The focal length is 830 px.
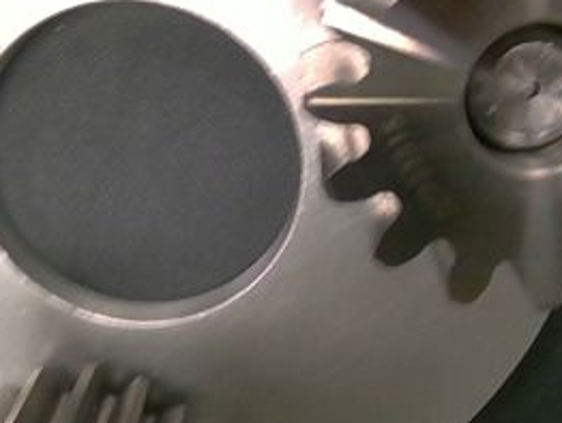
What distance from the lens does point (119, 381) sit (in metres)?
0.139

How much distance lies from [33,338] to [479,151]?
0.081 m

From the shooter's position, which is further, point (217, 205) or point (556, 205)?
point (217, 205)

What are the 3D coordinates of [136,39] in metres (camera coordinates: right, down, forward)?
(-0.022, -0.026, 0.125)

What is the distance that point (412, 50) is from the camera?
90 mm

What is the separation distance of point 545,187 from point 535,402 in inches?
2.63

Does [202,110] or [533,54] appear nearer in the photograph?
[533,54]

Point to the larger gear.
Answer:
[535, 95]

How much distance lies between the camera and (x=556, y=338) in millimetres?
144

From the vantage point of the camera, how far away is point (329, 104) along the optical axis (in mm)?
92

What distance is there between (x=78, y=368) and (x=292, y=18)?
67mm

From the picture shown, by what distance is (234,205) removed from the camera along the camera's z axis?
13.4 centimetres

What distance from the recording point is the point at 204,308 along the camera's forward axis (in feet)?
0.445

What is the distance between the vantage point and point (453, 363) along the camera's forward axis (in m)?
0.138

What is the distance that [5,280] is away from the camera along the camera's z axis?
13.3 cm

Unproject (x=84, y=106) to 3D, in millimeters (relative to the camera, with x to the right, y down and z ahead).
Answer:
(-31, -17, 129)

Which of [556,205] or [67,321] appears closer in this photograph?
[556,205]

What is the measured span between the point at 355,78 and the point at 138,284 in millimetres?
63
